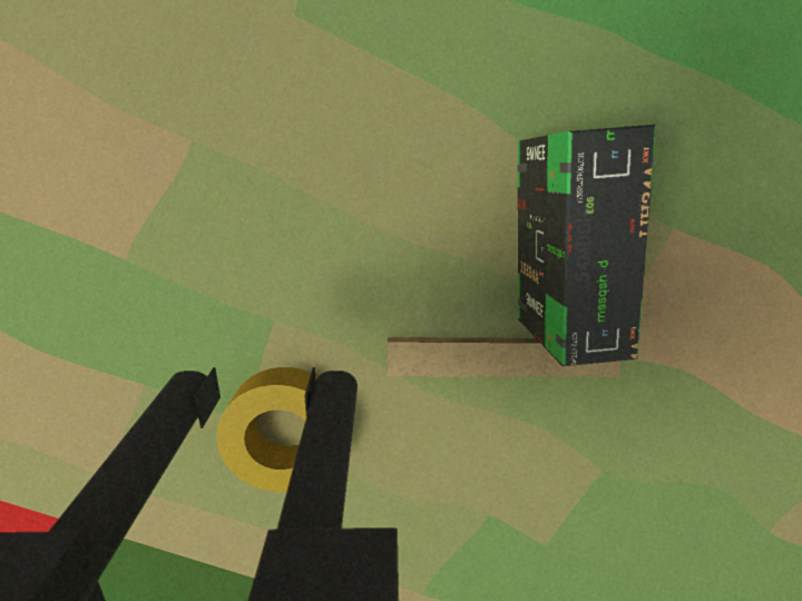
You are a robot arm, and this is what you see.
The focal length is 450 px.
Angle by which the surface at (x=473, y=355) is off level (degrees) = 0 deg
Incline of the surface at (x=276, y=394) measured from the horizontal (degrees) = 0 deg
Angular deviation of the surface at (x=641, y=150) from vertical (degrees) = 90 deg
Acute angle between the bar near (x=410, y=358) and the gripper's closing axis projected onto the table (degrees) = 1 deg
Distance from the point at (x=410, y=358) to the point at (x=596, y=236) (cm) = 10.0 centimetres
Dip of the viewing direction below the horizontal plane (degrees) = 73 deg
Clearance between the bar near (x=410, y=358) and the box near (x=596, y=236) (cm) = 1.0 centimetres
